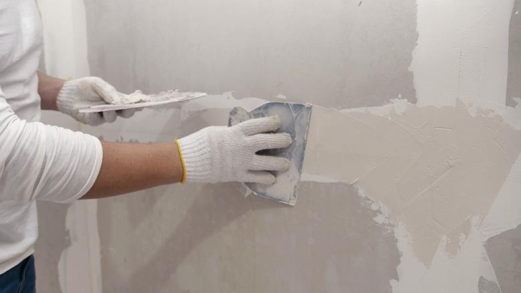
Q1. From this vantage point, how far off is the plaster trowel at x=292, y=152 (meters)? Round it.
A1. The estimated depth of the plaster trowel at x=292, y=152 from the camera is 0.94 m.

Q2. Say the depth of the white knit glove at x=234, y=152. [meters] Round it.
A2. Looking through the camera, the white knit glove at x=234, y=152 is about 0.89 m away.

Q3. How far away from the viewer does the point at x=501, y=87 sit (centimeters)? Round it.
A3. The point at x=501, y=87 lies at roughly 74 cm from the camera.

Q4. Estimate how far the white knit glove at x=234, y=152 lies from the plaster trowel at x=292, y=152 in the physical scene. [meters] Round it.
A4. distance from the plaster trowel at x=292, y=152 to the white knit glove at x=234, y=152 is roughly 0.11 m

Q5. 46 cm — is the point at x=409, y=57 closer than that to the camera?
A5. no

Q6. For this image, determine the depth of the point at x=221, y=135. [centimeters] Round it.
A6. The camera is separated from the point at x=221, y=135 by 89 cm.

